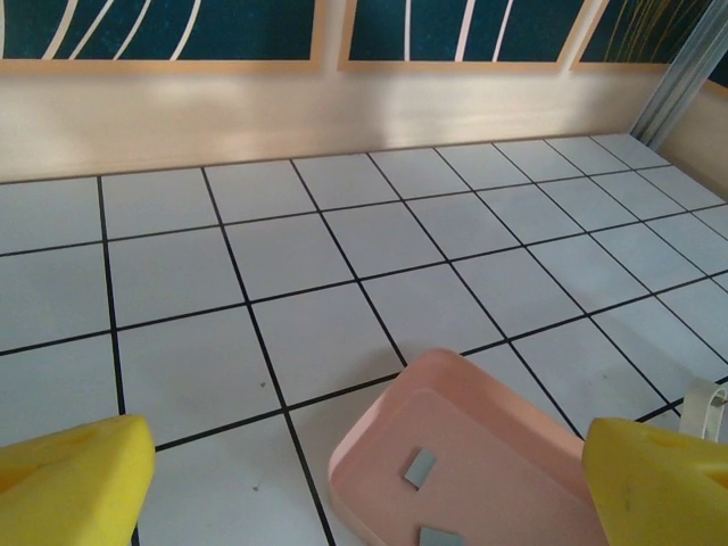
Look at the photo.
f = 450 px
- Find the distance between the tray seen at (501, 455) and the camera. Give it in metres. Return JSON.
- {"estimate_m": 0.312}
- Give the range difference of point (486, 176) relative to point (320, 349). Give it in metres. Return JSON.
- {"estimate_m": 0.225}
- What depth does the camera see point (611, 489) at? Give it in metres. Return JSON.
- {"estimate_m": 0.085}
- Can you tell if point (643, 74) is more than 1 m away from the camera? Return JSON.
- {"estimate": false}
